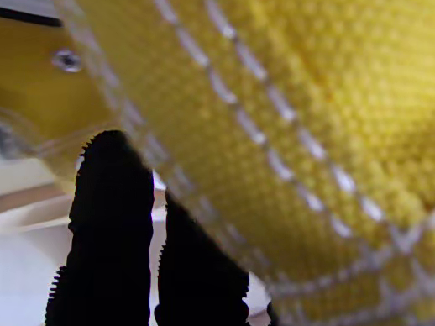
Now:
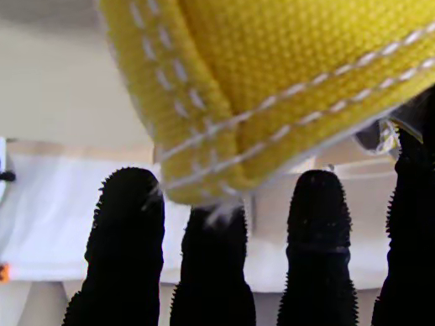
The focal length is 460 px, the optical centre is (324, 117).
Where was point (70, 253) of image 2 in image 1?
out of view
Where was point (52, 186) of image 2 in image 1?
out of view
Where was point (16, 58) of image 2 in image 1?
out of view
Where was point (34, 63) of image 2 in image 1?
out of view
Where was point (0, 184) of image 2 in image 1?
out of view
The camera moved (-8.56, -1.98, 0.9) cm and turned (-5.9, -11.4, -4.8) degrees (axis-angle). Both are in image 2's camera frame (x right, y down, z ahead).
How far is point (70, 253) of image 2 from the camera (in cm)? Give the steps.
Same point in image 1: out of view, so can't triangulate
Depth ≈ 62.6 cm
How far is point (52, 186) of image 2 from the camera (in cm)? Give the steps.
Same point in image 1: out of view, so can't triangulate
Depth ≈ 65.0 cm
